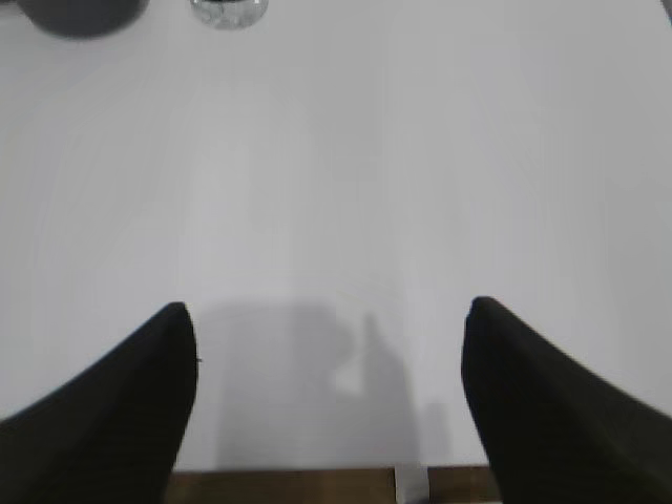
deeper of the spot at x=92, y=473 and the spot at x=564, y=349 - the spot at x=564, y=349
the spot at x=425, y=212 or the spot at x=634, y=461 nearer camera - the spot at x=634, y=461
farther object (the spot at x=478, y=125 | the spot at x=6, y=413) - the spot at x=478, y=125
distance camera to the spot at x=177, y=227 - 302 mm
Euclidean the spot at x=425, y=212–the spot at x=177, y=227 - 147 mm
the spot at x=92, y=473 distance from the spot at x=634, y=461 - 71 mm
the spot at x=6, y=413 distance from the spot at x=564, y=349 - 285 mm
